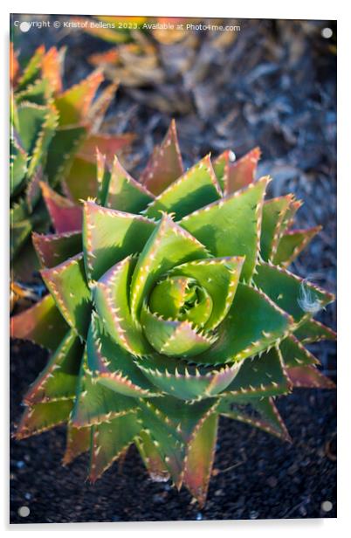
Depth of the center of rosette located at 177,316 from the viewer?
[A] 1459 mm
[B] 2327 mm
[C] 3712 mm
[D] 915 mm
[D] 915 mm

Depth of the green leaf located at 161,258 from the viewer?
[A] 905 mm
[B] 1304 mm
[A] 905 mm

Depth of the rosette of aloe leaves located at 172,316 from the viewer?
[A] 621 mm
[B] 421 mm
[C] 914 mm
[C] 914 mm

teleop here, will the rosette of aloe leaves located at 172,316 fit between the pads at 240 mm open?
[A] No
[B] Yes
[A] No

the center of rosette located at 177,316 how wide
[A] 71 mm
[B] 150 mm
[A] 71 mm

